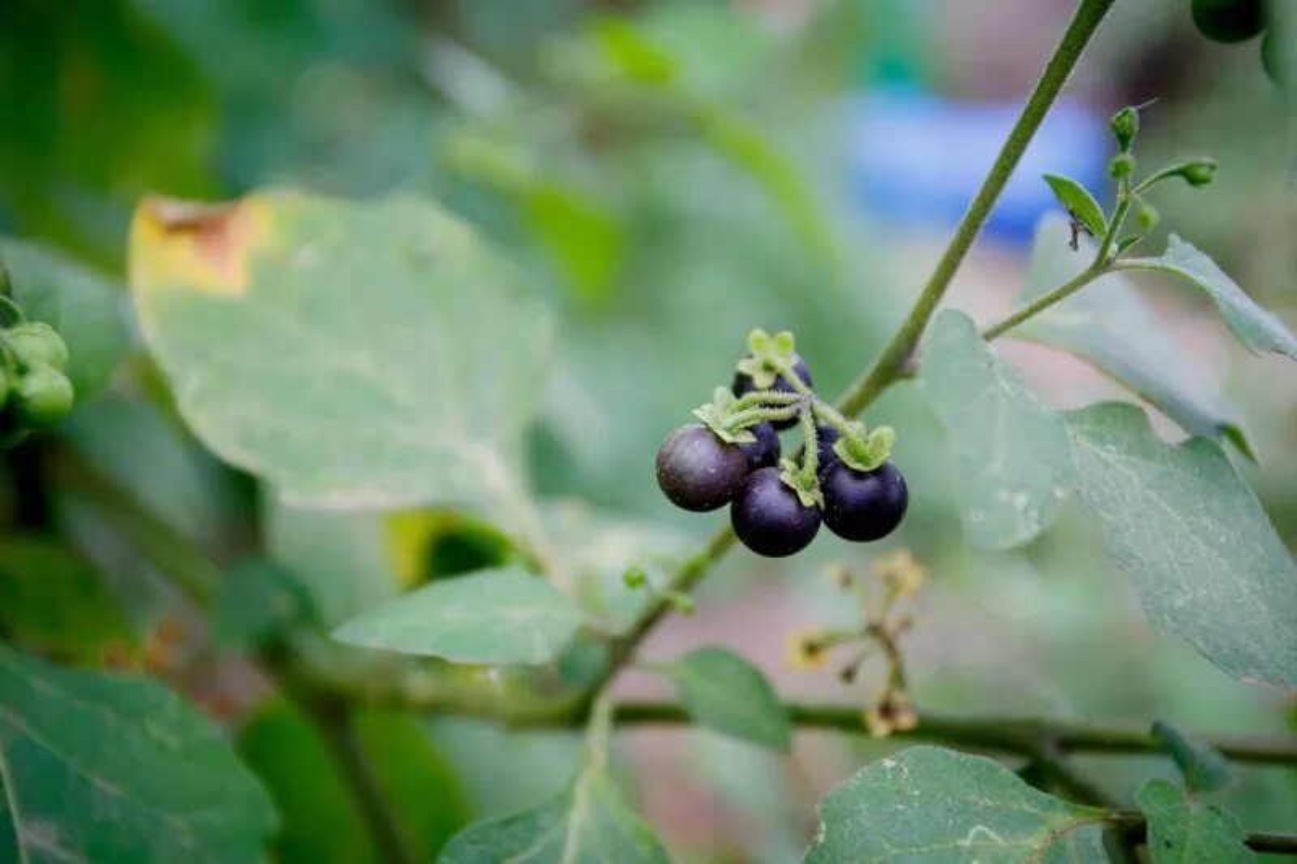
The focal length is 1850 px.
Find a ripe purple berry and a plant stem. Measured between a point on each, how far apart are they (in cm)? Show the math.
Ripe purple berry: at (699, 469), depth ~ 15.6 cm
Plant stem: at (1044, 302), depth ~ 16.5 cm
Gap across the image ~ 3.4 cm
Depth gap = 16.5 - 15.6 = 0.9 cm
Distance = sqrt(gap across the image**2 + depth gap**2) = sqrt(3.4**2 + 0.9**2) = 3.5 cm
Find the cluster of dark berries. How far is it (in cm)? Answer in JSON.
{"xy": [770, 480], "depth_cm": 15.7}
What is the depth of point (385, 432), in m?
0.224
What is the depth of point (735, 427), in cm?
15.8
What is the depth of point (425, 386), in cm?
23.0
